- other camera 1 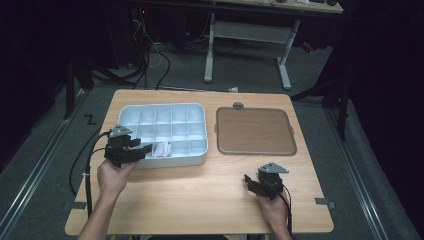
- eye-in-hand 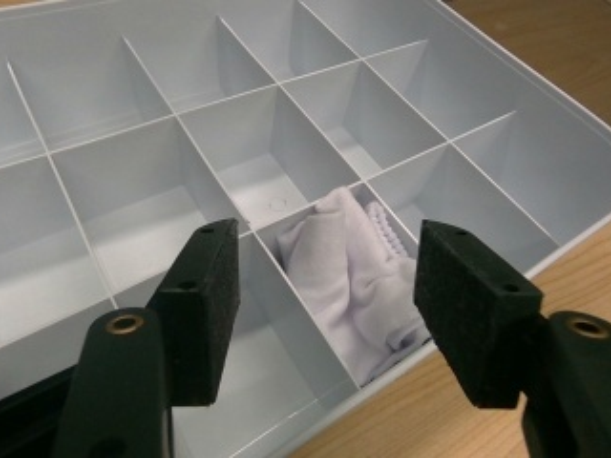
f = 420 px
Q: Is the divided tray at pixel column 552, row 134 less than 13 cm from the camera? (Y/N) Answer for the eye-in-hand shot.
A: N
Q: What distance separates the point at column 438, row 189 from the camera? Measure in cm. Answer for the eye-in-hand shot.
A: 29.5 cm
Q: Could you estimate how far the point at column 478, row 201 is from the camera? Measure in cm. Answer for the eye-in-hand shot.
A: 27.3 cm
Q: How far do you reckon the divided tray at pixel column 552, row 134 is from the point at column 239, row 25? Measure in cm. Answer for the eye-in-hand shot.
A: 23.7 cm
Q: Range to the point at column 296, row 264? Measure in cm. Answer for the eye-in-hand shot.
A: 23.6 cm
